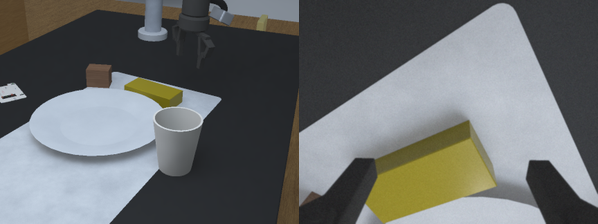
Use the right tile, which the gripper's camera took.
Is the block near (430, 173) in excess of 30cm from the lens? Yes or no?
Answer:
No.
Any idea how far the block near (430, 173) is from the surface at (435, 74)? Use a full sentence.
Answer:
The surface at (435, 74) lies at a distance from the block near (430, 173) of about 7.8cm.
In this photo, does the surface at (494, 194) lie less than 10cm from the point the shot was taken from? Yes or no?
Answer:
No.
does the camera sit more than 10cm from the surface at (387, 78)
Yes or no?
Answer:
Yes.
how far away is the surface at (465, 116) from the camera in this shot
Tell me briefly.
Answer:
The scene depth at the surface at (465, 116) is 17.7cm.
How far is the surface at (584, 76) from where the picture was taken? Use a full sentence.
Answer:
The distance from the camera to the surface at (584, 76) is 15.9cm.
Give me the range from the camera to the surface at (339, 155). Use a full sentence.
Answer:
Looking through the camera, the surface at (339, 155) is about 20.0cm away.
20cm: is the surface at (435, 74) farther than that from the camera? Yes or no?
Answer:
No.
